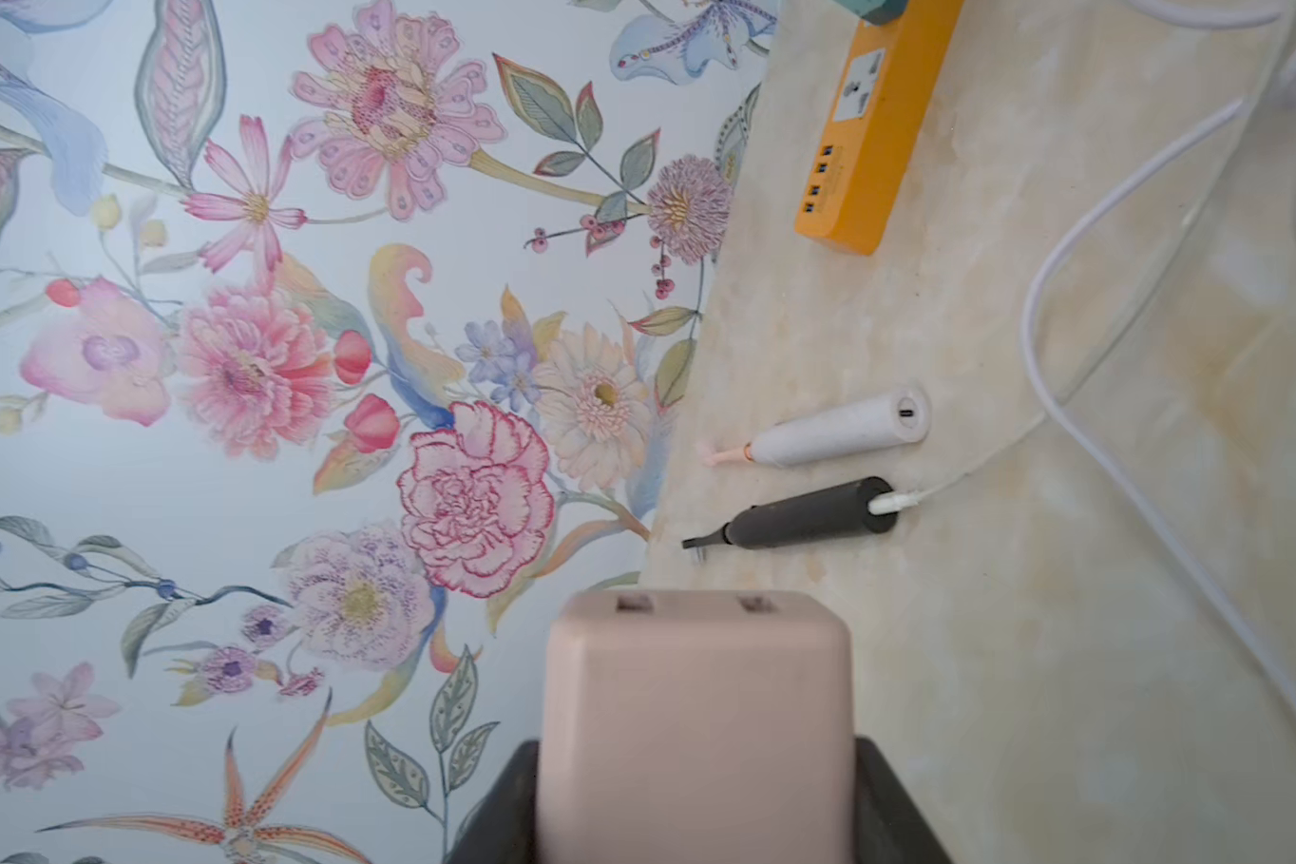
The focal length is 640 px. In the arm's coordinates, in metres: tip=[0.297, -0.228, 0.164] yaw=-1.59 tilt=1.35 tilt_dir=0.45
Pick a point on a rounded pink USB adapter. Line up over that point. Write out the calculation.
Rounded pink USB adapter: at (690, 747)
Where the gripper would land: (1284, 810)
Offset right in the image ~ 0.019 m (measured in the arm's xy plane; from this camera angle, the point appears left of the landing spot)
Offset up in the image ~ 0.001 m
Image right, in the arm's axes = (cos(yaw), sin(yaw)) = (cos(-1.59), sin(-1.59)) = (-0.019, -1.000)
Image up, in the arm's axes = (-sin(yaw), cos(yaw)) = (1.000, -0.019)
Move = offset right * image right + offset up * image up = 0.019 * (-0.019, -1.000) + 0.001 * (1.000, -0.019) = (0.001, -0.019) m
Target = tip + move = (0.297, -0.228) + (0.001, -0.019) = (0.298, -0.247) m
Length of the move = sqrt(0.001**2 + (-0.019)**2) = 0.019 m
Lined up to begin with (within 0.02 m)? 0.019 < 0.02, so yes
